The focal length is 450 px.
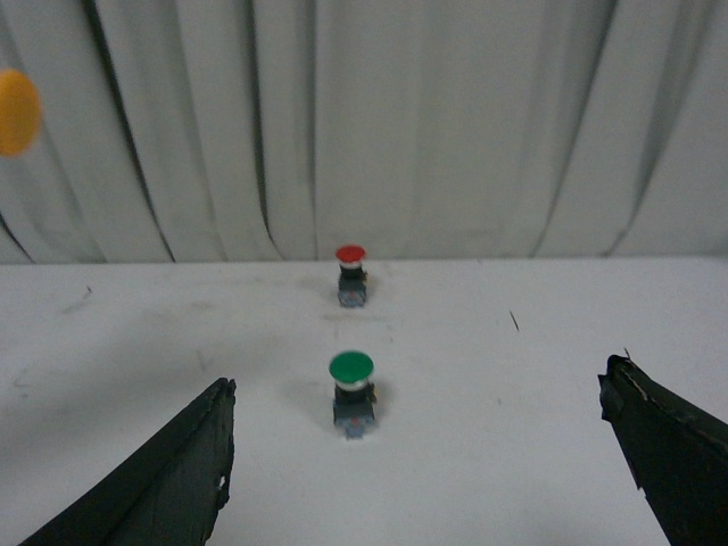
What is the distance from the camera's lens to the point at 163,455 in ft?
0.243

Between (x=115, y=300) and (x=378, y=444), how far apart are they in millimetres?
432

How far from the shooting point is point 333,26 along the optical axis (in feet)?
1.649

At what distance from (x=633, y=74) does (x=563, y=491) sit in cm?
46.8

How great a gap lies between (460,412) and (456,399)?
0.017 meters

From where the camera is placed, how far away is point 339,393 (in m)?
0.389

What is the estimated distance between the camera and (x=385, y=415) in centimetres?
43.2

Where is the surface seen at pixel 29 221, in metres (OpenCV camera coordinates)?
(-0.502, -0.086, 0.671)

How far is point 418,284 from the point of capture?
641 mm

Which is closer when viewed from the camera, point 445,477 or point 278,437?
point 445,477

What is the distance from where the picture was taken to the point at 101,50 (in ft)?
1.746

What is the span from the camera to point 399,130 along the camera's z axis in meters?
0.573

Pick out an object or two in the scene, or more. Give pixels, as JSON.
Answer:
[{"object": "yellow cap", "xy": [17, 112]}]

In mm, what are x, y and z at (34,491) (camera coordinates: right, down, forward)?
(-271, 176, 369)

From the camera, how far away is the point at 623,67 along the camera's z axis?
0.520m

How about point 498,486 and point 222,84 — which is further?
point 222,84

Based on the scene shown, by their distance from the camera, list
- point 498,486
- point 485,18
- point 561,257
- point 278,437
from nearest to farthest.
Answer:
point 498,486 < point 278,437 < point 485,18 < point 561,257

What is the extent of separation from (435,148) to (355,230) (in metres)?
0.164
